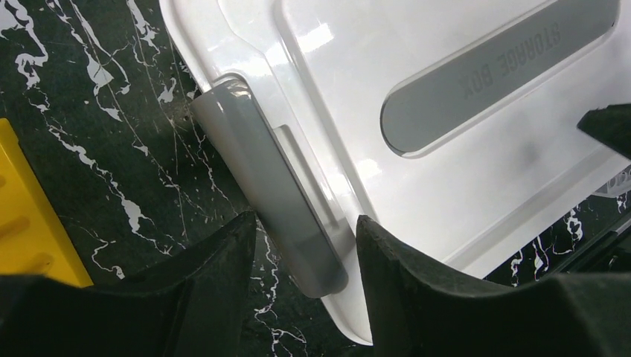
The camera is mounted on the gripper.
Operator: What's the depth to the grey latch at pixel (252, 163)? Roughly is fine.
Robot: About 126 millimeters
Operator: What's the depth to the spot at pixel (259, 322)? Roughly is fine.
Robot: About 311 millimeters
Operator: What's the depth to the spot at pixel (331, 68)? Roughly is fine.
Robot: About 136 millimeters
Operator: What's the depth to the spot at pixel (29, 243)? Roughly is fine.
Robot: About 228 millimeters
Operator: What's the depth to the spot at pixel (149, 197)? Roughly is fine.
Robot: About 262 millimeters
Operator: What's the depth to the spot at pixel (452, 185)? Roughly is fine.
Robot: About 165 millimeters
